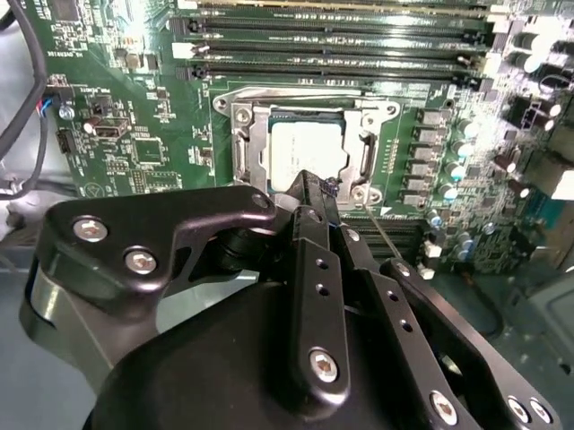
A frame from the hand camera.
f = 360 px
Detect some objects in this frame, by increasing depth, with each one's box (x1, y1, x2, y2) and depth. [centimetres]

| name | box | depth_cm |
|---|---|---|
| black cable | [0, 0, 47, 160] | 16.2 |
| green motherboard | [23, 0, 574, 272] | 19.1 |
| metal CPU socket bracket | [213, 87, 401, 210] | 19.4 |
| black cable | [454, 263, 506, 340] | 25.9 |

